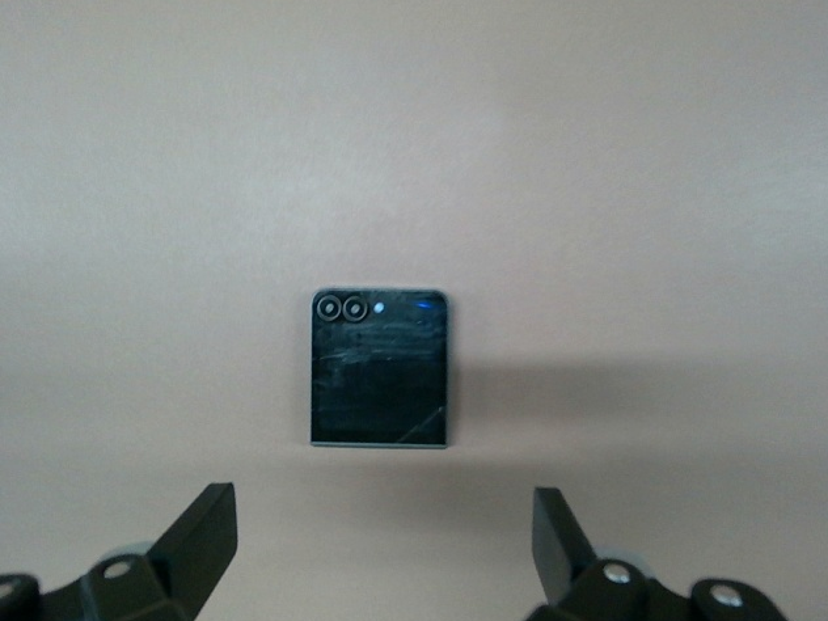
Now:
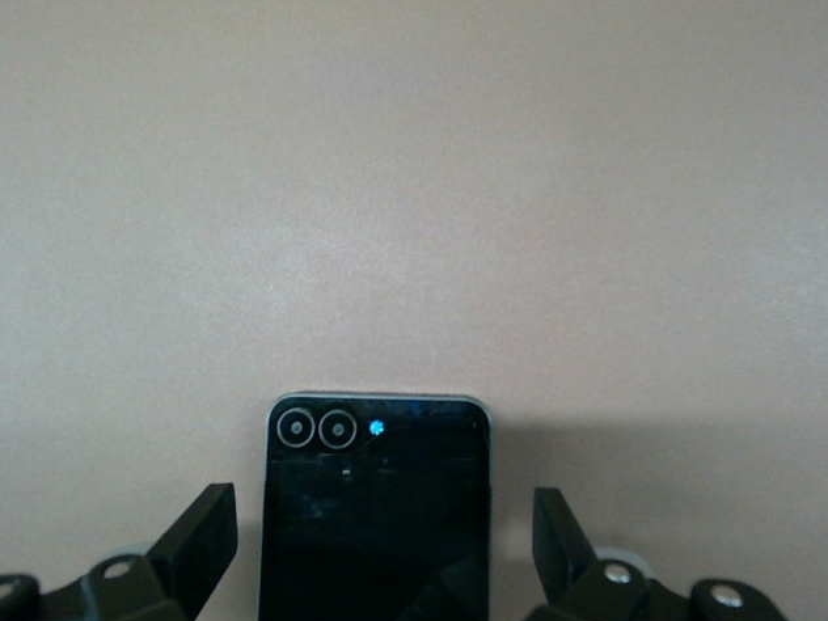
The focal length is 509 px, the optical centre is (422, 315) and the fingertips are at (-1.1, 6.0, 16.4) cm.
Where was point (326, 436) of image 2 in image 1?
[348, 313]
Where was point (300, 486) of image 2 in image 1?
[332, 350]
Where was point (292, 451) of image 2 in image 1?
[327, 322]
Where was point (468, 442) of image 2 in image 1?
[434, 318]
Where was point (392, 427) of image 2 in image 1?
[388, 308]
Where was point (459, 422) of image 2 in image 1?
[429, 304]
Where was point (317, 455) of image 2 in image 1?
[343, 325]
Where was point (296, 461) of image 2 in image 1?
[330, 329]
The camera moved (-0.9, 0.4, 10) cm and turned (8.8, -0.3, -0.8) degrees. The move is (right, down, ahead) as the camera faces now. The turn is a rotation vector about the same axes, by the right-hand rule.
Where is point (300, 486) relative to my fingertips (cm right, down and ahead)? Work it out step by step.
In image 1: (332, 350)
Lens distortion: small
Corrected for the turn = (332, 350) rotated by (-8.8, 0.3, 0.8) degrees = (332, 429)
Shift in y = 429 - 486 = -57 px
Pixels from centre = 429 - 315 = 114 px
Depth = (focal length * move down - pixels from centre * move ahead) / shift = (509 * 0.4 - 114 * 10) / (-57) = (203.6 - 1140) / (-57) = -936.4 / (-57) = 16.4 cm
Right of the camera = (x - centre x) * depth / focal length = (300 - 422) * 16.4 / 509 = -3.9 cm
Down from the camera = (y - centre y) * depth / focal length = (486 - 315) * 16.4 / 509 = 5.5 cm
From the fingertips = (right, down, depth) - fingertips = (-3.9, 5.5, 16.4) - (-1.1, 6.0, 16.4) = (-2.8, -0.5, 0.0) cm
Between the fingers? maybe
